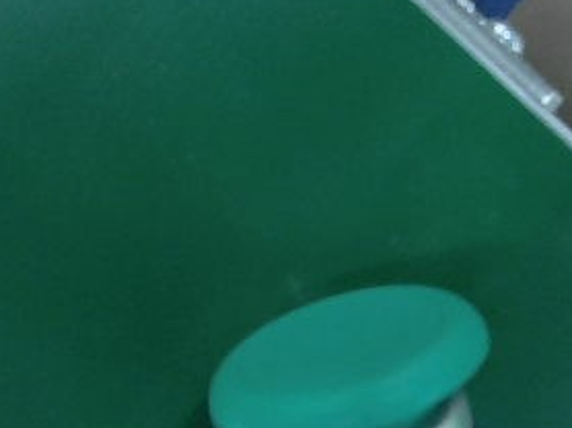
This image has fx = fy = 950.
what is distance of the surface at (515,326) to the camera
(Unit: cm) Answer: About 16 centimeters
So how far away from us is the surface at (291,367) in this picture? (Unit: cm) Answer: About 14 centimeters
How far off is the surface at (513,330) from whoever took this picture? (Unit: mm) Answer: About 158 millimeters
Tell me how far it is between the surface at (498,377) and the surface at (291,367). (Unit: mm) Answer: About 41 millimeters
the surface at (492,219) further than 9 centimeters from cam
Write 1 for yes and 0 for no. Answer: 1
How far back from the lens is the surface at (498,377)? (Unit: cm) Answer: About 16 centimeters
